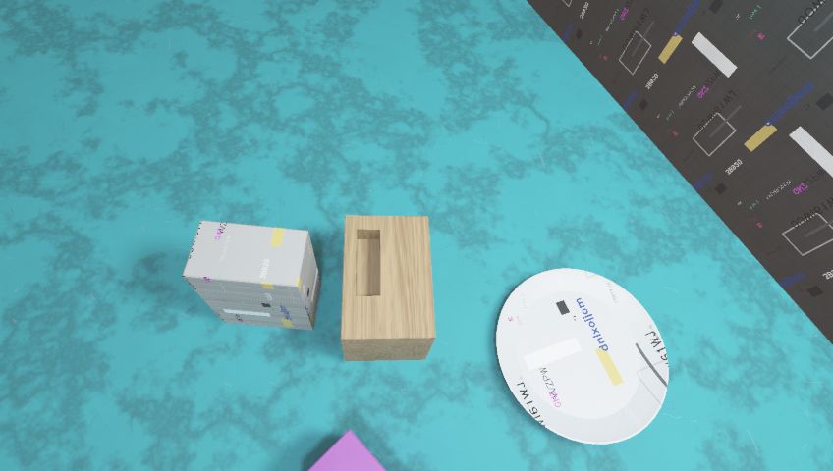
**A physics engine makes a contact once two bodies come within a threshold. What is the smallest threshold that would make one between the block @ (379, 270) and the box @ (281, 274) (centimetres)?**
2 cm

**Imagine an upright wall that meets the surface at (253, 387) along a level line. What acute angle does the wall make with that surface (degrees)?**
90°

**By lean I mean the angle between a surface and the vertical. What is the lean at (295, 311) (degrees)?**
0°

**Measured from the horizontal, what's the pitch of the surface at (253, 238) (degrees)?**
0°

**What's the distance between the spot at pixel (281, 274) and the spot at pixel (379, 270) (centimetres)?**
8 cm

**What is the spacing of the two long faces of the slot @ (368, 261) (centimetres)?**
2 cm

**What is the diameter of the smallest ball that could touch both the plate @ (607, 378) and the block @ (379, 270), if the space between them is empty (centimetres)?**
6 cm

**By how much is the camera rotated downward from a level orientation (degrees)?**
62°

